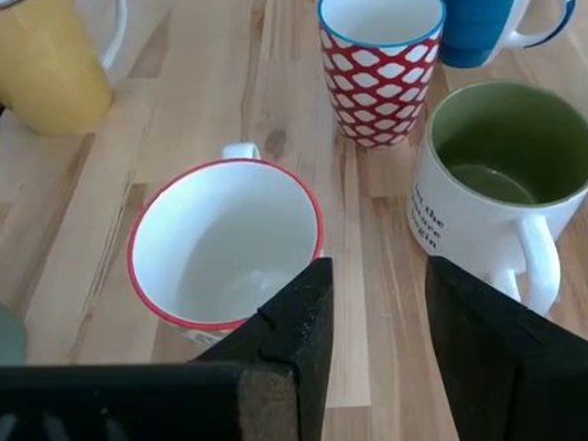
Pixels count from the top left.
Q: If this photo were cut into a left photo and a right photo, which one, left or right, would the olive-lined white mug at pixel (x=509, y=173) mostly fit into?
A: Right
Q: In the camera's view, which way would the red mug at pixel (x=227, y=249) need to slide to line up with the olive-lined white mug at pixel (x=509, y=173): right or left?
A: Right
Q: If fog creeps into the image from the bottom edge, which of the red mug at pixel (x=227, y=249) or the olive-lined white mug at pixel (x=509, y=173) is swallowed first?
A: The red mug
Q: In the camera image, if the gripper moves a little to the left, is it moving away from or toward the yellow mug at pixel (x=22, y=40)?
A: Toward
Q: After the wrist spins the camera half a turn around its viewing axis, where would the red mug at pixel (x=227, y=249) be relative to the yellow mug at pixel (x=22, y=40): right or left?
A: Left
